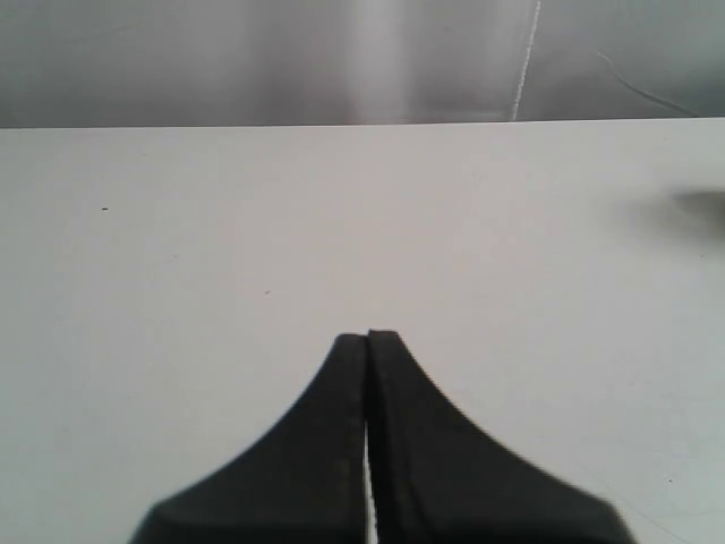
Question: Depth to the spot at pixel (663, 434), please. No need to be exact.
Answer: Somewhere near 325 mm.

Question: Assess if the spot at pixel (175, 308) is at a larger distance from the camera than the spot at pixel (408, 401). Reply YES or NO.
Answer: YES.

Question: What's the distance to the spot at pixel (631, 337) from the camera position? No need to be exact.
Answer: I'd estimate 378 mm.

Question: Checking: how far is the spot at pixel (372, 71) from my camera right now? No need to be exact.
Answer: Approximately 628 mm.

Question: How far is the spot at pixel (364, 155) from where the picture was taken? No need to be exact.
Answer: Maybe 567 mm.

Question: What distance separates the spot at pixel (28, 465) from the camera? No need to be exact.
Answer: The depth is 307 mm.

